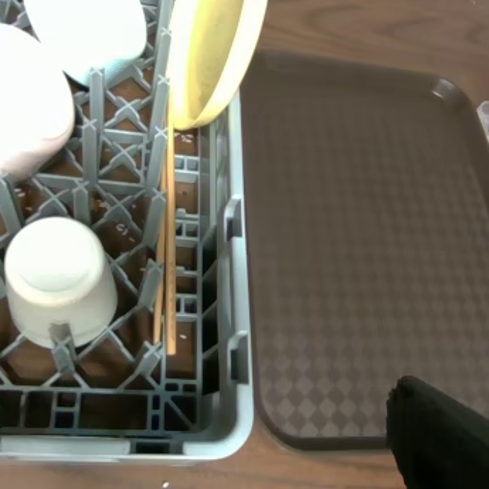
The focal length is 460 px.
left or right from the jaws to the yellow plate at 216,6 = right
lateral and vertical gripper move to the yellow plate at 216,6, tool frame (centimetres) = 1.9 to the right, then 7.5 up
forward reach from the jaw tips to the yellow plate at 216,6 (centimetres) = 36.8
